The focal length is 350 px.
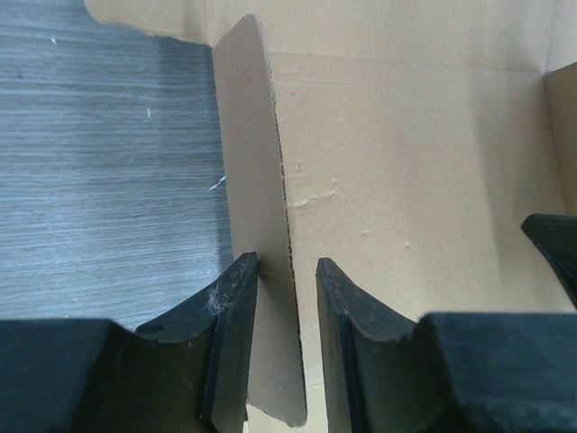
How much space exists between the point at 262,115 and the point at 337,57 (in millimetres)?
85

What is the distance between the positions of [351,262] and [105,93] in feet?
0.58

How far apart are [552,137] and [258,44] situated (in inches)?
10.03

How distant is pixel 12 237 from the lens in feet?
0.64

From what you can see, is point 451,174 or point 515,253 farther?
point 515,253

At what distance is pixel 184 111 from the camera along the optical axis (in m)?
0.20

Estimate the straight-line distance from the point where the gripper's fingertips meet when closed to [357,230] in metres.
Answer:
0.10

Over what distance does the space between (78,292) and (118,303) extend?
0.077ft

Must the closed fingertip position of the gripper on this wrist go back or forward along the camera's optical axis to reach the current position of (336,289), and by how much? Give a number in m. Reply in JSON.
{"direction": "back", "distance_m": 0.046}

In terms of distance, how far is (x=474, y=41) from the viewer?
244mm

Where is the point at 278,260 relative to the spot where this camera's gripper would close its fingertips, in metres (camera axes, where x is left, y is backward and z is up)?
(0.002, -0.002, -0.001)

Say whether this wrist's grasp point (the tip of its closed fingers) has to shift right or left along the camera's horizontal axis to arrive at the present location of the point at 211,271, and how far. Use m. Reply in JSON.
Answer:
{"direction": "left", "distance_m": 0.049}

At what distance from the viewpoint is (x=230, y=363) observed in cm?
7.9

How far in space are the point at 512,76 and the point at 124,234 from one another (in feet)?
0.96

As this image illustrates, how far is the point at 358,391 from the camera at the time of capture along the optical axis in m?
0.06

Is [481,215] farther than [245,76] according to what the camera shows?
Yes

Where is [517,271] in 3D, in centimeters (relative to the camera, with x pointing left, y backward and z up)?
(-18.1, -27.7, -4.2)

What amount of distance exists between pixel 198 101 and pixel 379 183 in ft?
0.41

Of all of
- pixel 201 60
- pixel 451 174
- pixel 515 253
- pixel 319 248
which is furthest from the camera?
pixel 515 253

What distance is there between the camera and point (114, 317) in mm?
221

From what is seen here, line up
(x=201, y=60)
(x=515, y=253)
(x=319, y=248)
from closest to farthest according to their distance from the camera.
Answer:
1. (x=201, y=60)
2. (x=319, y=248)
3. (x=515, y=253)

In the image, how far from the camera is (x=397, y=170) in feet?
0.78

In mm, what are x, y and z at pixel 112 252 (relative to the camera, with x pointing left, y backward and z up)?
(106, -211, -20)

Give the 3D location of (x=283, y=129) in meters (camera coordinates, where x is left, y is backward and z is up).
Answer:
(0.003, -0.213, 0.053)

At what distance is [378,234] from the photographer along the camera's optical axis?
238 millimetres

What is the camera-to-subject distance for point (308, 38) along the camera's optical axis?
0.694 ft

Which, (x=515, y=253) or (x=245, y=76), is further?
(x=515, y=253)
